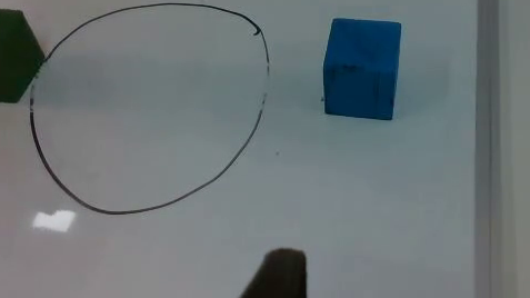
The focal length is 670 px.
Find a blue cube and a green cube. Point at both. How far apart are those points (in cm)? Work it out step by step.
Blue cube: at (365, 67), depth ≈ 44.1 cm
Green cube: at (6, 55), depth ≈ 48.3 cm
Difference in the image plane ≈ 25.2 cm
Depth difference = 48.3 − 44.1 = 4.2 cm
Straight-line distance = √(difference in the image plane² + depth difference²) = √(25.2² + 4.2²) = 25.5 cm
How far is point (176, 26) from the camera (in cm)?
55.2
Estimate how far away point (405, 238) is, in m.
0.41
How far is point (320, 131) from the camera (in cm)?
47.2
